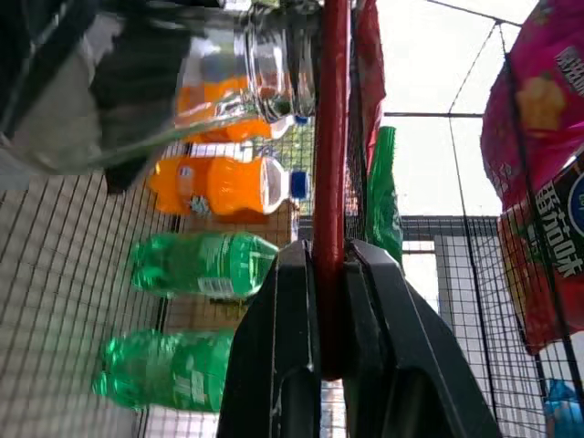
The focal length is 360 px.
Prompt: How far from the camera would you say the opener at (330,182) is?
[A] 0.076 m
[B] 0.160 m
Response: [A] 0.076 m

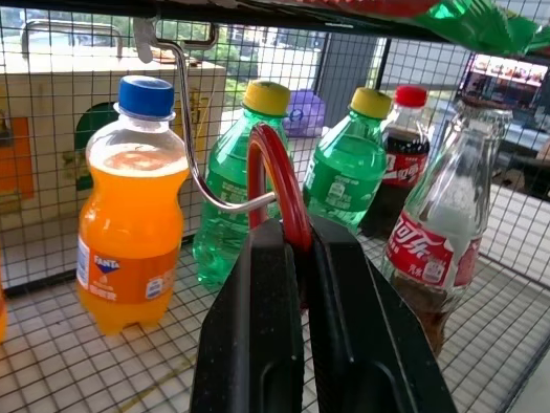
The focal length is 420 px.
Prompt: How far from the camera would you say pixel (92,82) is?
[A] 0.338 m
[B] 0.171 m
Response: [A] 0.338 m

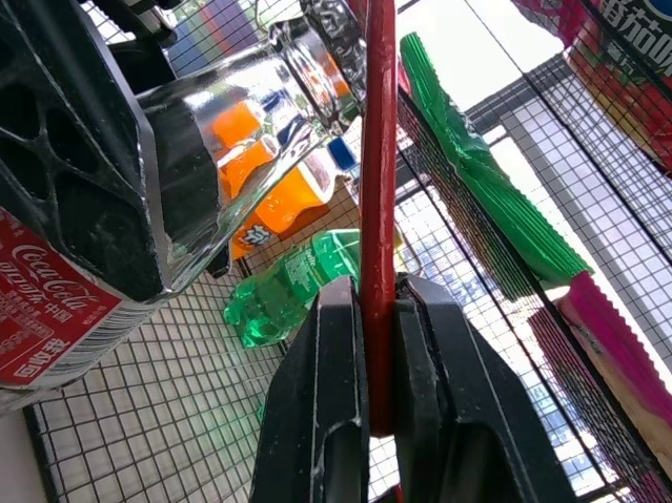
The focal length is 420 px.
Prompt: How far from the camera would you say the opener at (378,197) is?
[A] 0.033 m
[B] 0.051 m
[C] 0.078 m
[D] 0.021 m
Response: [C] 0.078 m

